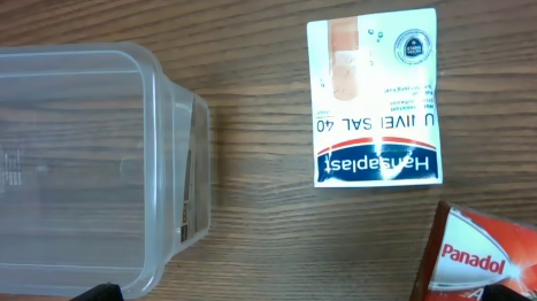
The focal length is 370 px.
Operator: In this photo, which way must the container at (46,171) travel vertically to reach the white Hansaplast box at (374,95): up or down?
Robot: up
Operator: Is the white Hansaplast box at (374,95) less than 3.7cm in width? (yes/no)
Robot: no
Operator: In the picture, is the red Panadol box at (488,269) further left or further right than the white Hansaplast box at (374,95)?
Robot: right
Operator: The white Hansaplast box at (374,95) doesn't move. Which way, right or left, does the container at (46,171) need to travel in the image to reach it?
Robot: right
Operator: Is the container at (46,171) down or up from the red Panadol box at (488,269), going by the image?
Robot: up
